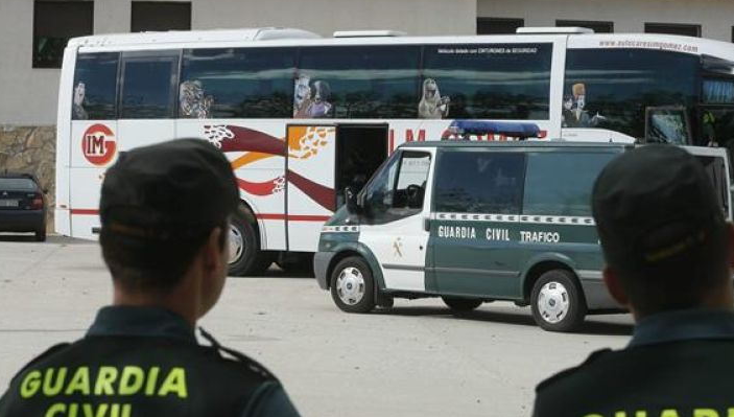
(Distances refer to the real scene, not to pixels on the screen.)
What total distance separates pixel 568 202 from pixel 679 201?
47.5 feet

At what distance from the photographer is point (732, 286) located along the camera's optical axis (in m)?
2.50

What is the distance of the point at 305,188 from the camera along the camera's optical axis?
24.1 metres

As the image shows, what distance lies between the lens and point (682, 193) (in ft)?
7.98

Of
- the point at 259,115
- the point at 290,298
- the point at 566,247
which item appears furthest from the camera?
the point at 259,115

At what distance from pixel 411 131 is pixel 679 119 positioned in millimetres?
4114

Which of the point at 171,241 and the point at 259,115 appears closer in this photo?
the point at 171,241

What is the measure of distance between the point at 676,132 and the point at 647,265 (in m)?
19.9

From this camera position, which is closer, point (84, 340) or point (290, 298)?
point (84, 340)

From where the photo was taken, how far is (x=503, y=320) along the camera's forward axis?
18163 millimetres

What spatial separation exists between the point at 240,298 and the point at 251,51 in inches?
228

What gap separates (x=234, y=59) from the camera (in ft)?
82.6

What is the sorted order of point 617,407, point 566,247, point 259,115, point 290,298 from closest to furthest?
point 617,407 → point 566,247 → point 290,298 → point 259,115

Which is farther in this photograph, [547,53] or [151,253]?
[547,53]

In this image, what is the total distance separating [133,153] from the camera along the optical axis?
2.47 m

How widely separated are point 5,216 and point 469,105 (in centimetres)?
1319

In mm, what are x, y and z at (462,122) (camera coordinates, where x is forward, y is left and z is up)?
(23430, -1384, 1248)

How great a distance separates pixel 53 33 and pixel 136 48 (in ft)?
48.1

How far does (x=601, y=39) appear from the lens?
22.6 meters

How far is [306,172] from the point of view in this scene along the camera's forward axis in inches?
951

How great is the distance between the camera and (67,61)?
1033 inches

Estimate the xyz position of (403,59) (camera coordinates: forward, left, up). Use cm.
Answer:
(2410, -55, 223)

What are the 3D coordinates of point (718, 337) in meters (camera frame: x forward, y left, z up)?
(2.41, -0.53, -0.19)
